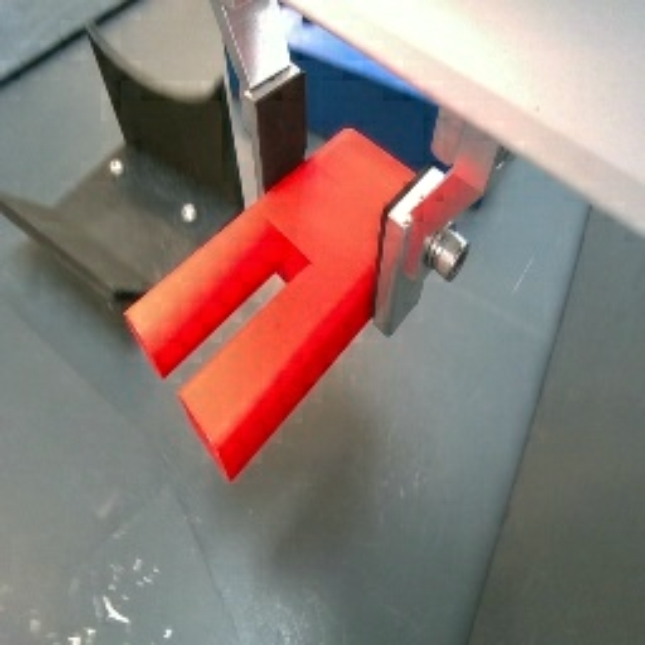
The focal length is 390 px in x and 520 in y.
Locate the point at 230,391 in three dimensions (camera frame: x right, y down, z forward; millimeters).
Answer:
(-24, 15, 112)

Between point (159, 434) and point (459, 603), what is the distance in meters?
0.156

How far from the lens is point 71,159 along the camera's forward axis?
1.043 feet

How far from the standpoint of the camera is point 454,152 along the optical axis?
0.106m

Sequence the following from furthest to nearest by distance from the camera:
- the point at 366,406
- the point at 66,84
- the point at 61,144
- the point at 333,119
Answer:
the point at 66,84 → the point at 61,144 → the point at 333,119 → the point at 366,406

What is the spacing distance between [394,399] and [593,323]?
0.109 meters

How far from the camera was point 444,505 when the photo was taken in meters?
0.186

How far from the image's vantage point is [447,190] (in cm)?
10.9

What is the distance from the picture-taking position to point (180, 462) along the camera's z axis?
200mm

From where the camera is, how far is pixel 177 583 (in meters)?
0.174

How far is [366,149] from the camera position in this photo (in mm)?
158

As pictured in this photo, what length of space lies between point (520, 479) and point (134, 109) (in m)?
0.301

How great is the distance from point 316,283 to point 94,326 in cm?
17.7

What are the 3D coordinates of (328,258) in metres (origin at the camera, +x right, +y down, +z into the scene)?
(0.005, -0.016, 0.132)

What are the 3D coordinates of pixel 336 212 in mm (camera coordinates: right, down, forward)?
(8, -30, 142)

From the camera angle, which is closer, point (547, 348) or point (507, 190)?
point (547, 348)

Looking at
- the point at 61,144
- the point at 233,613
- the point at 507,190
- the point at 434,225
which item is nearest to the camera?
the point at 434,225

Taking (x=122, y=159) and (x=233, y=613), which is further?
(x=122, y=159)

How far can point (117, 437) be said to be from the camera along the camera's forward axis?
0.679 ft

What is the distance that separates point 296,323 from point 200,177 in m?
0.193

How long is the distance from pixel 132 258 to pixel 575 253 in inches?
11.45

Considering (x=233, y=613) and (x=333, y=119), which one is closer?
(x=233, y=613)

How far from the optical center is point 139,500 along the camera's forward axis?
0.192 m
